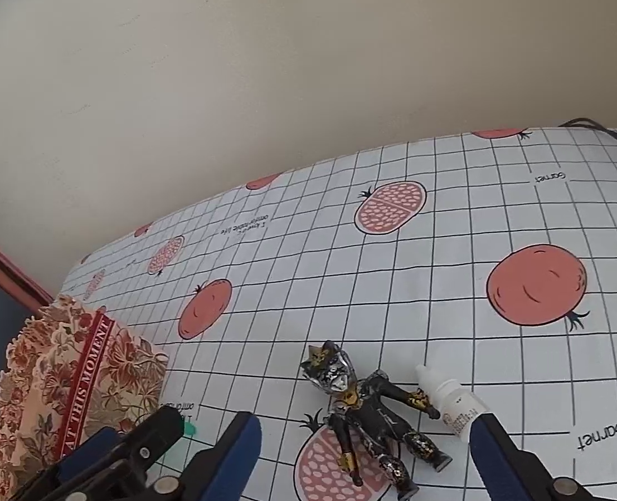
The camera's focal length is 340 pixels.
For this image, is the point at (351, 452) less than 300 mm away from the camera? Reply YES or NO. YES.
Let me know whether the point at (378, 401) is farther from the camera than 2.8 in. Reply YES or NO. YES.
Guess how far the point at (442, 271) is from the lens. Close to 22.5 cm.
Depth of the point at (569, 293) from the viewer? Somewhere near 16.7 cm.
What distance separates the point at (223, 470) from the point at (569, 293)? Just about 21.0 cm.
